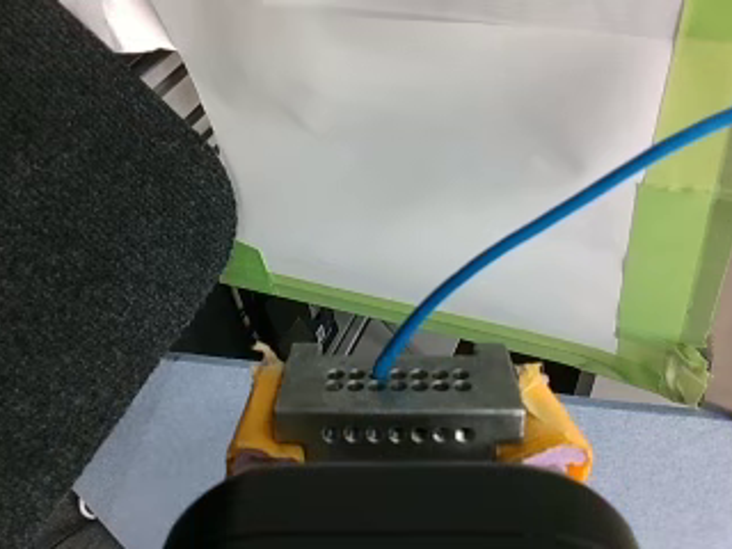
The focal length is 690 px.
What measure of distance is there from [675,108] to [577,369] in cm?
19.7

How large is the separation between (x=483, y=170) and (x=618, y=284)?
0.297 ft

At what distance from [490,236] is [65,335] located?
0.748 ft

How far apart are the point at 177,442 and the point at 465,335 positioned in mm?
250

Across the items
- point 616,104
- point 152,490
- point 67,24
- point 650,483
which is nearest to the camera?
point 616,104

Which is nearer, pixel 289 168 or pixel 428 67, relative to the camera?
pixel 428 67

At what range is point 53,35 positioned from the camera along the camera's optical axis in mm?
385

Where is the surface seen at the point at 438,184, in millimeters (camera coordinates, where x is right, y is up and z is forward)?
(37, 46, 354)

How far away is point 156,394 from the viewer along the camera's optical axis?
49.9cm

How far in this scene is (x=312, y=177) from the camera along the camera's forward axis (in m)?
0.40

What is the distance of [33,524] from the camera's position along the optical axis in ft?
1.15

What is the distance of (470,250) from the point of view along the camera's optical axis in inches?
14.81

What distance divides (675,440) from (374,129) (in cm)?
24.9

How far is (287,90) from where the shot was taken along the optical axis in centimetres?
37.1

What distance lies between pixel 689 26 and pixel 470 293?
19.9 centimetres

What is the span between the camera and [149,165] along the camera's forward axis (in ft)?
1.33

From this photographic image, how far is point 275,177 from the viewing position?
422 mm

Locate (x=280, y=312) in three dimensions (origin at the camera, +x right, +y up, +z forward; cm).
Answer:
(-11.1, -4.9, 89.2)

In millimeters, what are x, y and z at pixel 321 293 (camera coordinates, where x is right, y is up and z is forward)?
(-31, -14, 482)

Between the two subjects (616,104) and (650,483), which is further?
(650,483)

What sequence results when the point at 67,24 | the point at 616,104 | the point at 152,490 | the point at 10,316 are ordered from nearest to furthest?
1. the point at 616,104
2. the point at 10,316
3. the point at 67,24
4. the point at 152,490

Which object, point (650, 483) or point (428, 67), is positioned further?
point (650, 483)

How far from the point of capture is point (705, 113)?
261mm
